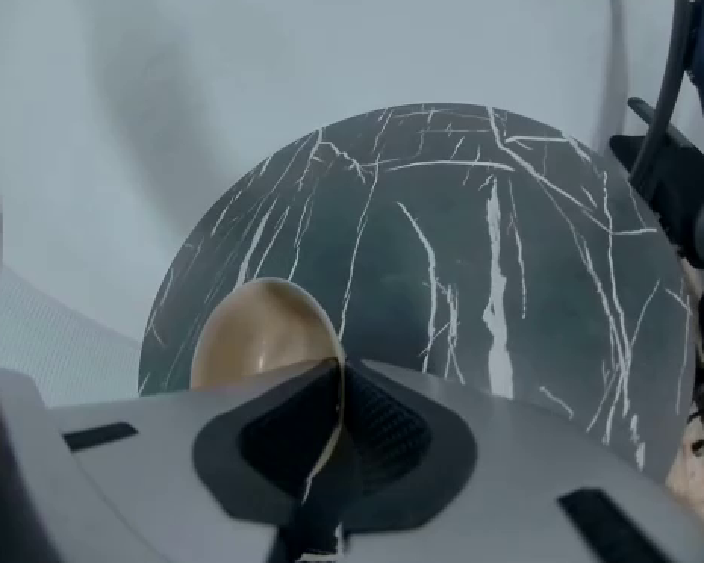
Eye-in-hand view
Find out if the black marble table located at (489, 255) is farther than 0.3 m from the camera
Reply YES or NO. NO
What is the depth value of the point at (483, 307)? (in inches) around 7.6 in
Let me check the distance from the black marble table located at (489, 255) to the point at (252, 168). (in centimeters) around 56.2 cm
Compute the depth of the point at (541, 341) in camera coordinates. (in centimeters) around 16.2 cm
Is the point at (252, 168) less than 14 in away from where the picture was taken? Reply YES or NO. NO
